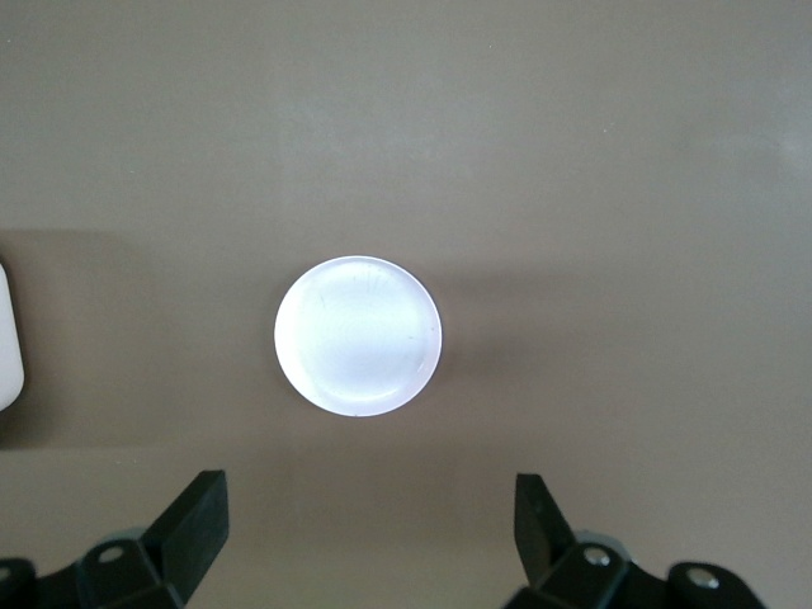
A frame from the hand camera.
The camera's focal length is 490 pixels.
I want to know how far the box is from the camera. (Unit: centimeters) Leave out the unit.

52.6

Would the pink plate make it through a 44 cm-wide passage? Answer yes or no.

Yes.

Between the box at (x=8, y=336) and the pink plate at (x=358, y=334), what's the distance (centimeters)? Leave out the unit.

37.7

